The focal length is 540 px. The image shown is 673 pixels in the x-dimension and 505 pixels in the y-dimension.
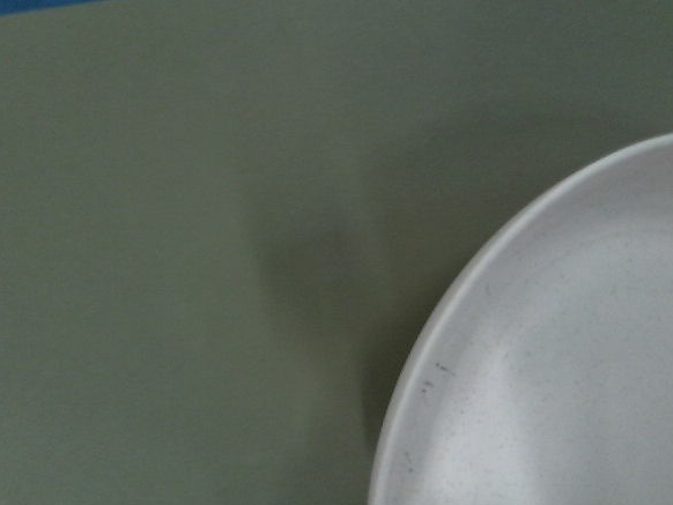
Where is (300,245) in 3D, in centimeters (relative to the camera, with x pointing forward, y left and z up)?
(16.9, 1.1, 0.2)

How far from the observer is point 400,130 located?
0.570 feet

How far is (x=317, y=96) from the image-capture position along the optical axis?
0.17 m

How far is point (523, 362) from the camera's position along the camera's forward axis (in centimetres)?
17.9

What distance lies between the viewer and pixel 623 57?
19.2cm

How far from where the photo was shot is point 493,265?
166 millimetres

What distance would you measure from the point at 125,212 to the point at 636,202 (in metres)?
0.16

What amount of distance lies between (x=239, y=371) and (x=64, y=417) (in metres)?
0.05

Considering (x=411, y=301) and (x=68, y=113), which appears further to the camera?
(x=411, y=301)

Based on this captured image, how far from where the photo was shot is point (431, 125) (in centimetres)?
17.6

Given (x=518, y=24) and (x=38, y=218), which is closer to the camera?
(x=38, y=218)

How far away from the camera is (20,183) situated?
14.8cm

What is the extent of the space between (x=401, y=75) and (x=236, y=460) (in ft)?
0.44

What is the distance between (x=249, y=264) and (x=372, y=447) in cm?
7.6

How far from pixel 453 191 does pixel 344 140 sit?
41 mm

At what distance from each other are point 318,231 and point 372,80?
0.167 feet

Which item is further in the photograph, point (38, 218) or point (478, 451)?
point (478, 451)

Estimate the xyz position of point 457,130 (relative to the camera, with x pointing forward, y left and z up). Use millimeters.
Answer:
(179, -40, 41)

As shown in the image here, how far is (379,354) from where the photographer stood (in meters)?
0.18

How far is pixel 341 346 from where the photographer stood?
0.577ft

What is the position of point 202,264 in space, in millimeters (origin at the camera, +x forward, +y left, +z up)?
(163, 40, -4)
